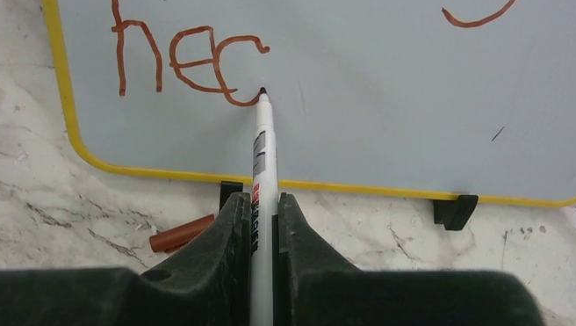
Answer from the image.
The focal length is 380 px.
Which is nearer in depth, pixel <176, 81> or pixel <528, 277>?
Pixel <176, 81>.
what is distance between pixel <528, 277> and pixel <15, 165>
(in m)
Approximately 0.370 meters.
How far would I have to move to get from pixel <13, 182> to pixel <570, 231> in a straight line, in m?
Approximately 0.409 meters.
